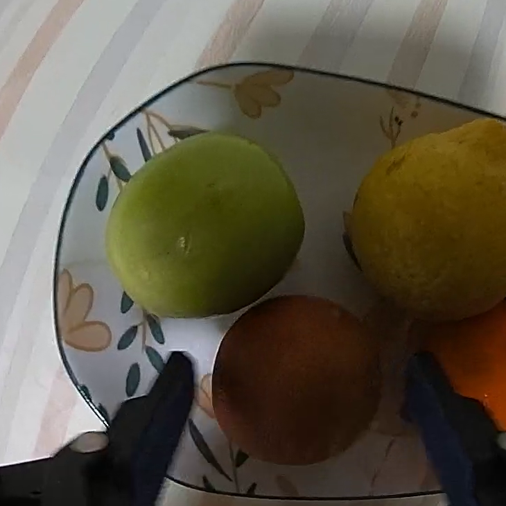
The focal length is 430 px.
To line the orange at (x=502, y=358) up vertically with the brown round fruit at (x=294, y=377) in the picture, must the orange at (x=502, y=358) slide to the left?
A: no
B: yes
B

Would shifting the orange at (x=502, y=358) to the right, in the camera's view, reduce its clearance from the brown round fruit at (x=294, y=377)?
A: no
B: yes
A

